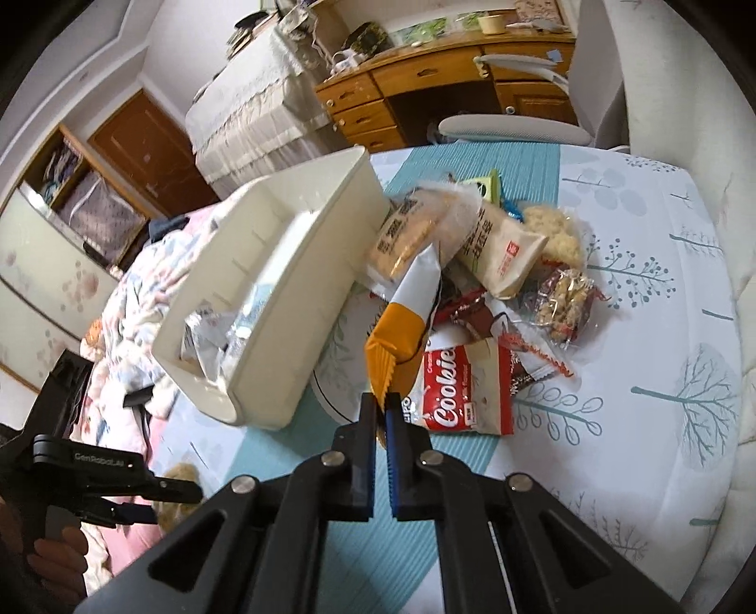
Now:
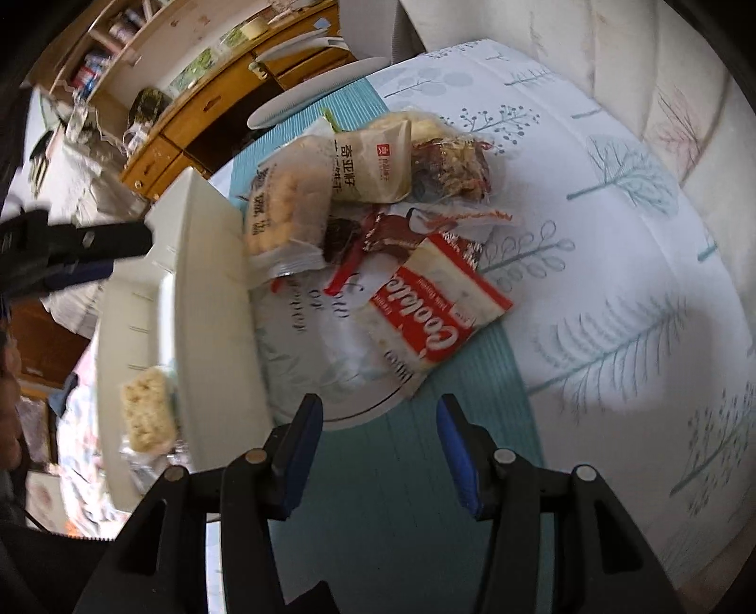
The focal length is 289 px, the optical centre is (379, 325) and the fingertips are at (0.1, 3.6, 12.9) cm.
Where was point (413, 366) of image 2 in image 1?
[415, 419]
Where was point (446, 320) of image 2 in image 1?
[458, 408]
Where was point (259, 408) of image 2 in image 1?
[304, 370]
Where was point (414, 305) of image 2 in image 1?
[448, 380]
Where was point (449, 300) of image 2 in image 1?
[472, 396]
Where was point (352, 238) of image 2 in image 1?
[447, 303]
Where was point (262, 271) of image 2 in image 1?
[369, 279]
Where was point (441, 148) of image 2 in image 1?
[559, 278]
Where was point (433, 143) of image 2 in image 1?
[558, 267]
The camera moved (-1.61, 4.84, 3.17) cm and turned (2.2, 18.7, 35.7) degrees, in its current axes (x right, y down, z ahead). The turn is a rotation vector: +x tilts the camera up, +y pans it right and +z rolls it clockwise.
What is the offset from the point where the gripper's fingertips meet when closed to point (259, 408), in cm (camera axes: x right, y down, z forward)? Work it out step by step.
Same point in image 1: (304, 370)
Lens distortion: small
Corrected for the turn = (304, 370) rotated by (-2.2, -18.7, -35.7) degrees = (248, 459)
Parallax in y = 459 - 408 = 51 px
Pixels from centre = 459 - 325 = 134 px
Depth = (focal length * move down - pixels from centre * move ahead) / parallax = (289 * 4.84 - 134 * 3.17) / 51 = (1398.76 - 424.78) / 51 = 973.98 / 51 = 19.1 cm
Right of the camera ~ -8.7 cm
Down from the camera ~ 6.0 cm
From the fingertips = (right, down, depth) - fingertips = (-8.7, 6.0, 19.1) - (0.1, 3.6, 12.9) = (-8.8, 2.4, 6.2) cm
Between the fingers? no
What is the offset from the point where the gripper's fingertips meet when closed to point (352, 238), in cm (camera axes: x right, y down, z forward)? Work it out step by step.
Same point in image 1: (447, 303)
Lens distortion: small
Corrected for the turn = (447, 303) rotated by (-2.2, -18.7, -35.7) degrees = (335, 307)
Parallax in y = 307 - 238 = 69 px
Pixels from centre = 307 - 325 = -18 px
Depth = (focal length * move down - pixels from centre * move ahead) / parallax = (289 * 4.84 - (-18) * 3.17) / 69 = (1398.76 - (-57.06)) / 69 = 1455.82 / 69 = 21.1 cm
Right of the camera ~ -2.0 cm
Down from the camera ~ -6.6 cm
From the fingertips = (right, down, depth) - fingertips = (-2.0, -6.6, 21.1) - (0.1, 3.6, 12.9) = (-2.1, -10.2, 8.2) cm
Between the fingers? no
